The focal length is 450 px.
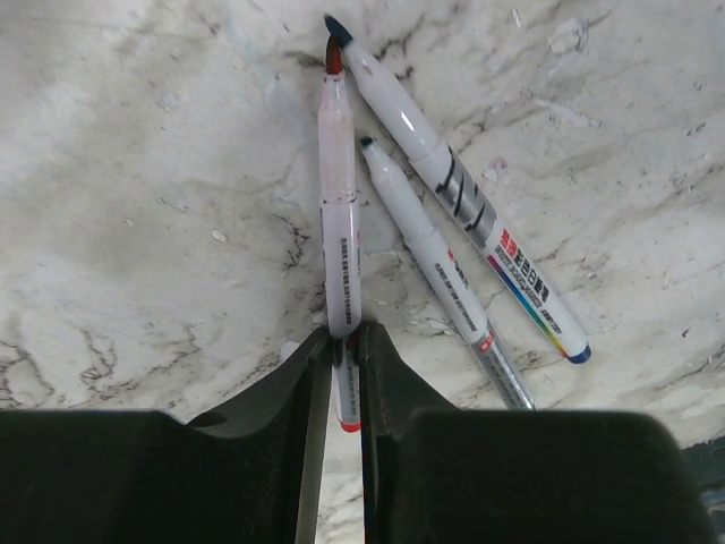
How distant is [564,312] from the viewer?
14.5cm

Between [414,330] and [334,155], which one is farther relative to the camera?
[414,330]

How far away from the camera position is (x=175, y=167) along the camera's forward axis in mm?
110

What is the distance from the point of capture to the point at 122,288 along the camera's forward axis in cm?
13.2

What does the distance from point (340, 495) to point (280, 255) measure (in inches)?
5.76

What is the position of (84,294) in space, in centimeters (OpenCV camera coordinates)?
(-8.5, 0.5, 13.2)

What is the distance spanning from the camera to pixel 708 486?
0.244 meters

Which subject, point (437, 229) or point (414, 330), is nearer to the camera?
point (437, 229)

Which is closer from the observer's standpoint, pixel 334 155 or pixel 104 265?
pixel 334 155

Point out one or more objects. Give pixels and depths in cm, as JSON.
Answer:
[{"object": "blue-tipped pen", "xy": [453, 193], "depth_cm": 11.4}, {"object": "dark-tipped pen", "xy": [429, 255], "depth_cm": 12.6}, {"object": "red-tipped pen", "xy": [339, 204], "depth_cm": 11.3}]

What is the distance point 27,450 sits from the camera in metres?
0.032

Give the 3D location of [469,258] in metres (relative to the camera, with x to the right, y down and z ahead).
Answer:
(0.031, -0.006, 0.135)

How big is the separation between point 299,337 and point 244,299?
23 mm

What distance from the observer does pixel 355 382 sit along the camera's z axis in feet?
0.497

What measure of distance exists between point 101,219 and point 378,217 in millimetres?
74

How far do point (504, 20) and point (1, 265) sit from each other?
14.6 centimetres

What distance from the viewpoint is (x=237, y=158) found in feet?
0.362

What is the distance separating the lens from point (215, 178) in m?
0.113
